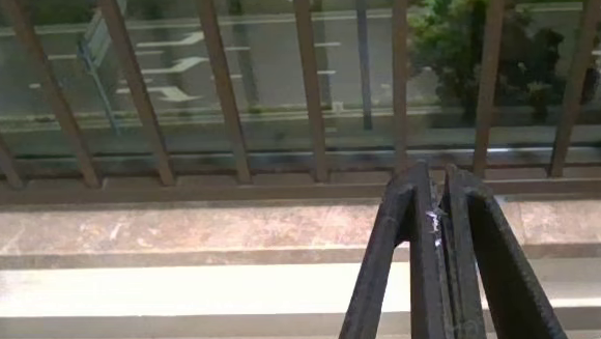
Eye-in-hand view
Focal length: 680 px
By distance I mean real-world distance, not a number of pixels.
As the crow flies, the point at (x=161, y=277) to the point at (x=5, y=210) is 11.0in.
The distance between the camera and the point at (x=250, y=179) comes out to 44.2in.
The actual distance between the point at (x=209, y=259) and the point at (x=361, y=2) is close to 18.8in.
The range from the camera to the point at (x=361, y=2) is 35.9in.
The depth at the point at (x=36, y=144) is 45.8in.
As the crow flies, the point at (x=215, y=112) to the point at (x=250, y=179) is 5.0in.
